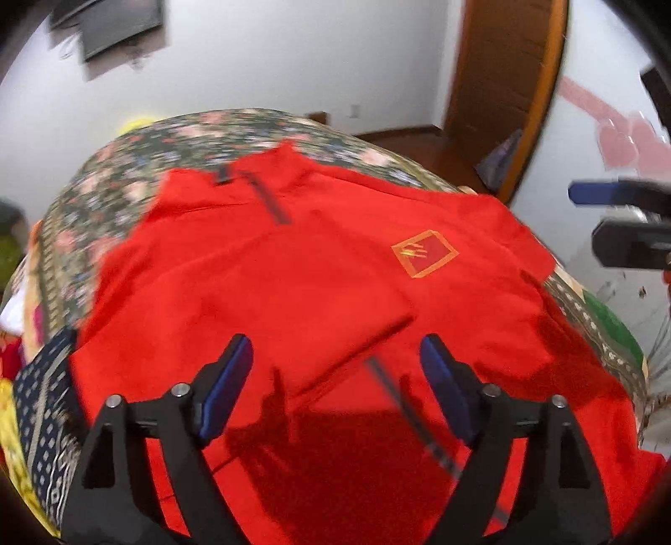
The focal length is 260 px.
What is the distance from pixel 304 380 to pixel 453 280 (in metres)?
0.167

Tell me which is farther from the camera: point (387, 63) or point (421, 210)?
point (387, 63)

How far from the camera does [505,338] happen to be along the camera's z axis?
0.646ft

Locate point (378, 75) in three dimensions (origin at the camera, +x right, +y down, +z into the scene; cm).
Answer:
(28.0, -127.9, 132.3)

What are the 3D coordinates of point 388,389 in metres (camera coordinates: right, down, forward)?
(0.040, 0.092, 0.181)

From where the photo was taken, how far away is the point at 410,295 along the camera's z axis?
0.745ft

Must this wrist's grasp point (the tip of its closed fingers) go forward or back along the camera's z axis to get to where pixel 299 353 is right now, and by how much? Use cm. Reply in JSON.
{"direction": "forward", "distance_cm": 5.5}

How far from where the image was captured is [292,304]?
0.675ft

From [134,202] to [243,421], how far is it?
39.7 centimetres

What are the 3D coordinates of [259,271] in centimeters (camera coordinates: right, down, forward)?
(-6.7, 0.1, 21.9)

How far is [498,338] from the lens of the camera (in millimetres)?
199

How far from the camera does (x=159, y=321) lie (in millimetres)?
182

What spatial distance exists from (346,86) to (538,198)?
4.117 feet

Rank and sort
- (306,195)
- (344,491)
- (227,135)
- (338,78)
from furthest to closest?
(338,78), (227,135), (306,195), (344,491)

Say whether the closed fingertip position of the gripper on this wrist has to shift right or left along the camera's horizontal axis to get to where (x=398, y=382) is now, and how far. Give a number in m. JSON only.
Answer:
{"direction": "right", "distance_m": 0.049}

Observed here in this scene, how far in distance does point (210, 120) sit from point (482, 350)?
2.105 ft

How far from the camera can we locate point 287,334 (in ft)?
0.628

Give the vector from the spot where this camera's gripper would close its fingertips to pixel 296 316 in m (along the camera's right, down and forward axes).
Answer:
(-0.031, 0.002, 0.070)

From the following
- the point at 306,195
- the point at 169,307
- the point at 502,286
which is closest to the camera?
the point at 169,307

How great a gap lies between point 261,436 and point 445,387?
0.139m

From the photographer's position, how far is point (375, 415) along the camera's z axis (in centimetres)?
16.9

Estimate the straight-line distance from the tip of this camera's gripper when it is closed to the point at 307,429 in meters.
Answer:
0.087

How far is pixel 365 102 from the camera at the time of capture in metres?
1.455

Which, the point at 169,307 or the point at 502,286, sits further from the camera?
the point at 502,286

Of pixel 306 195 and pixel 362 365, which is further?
pixel 306 195

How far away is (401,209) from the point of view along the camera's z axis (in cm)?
30.0

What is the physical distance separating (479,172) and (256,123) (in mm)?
1512
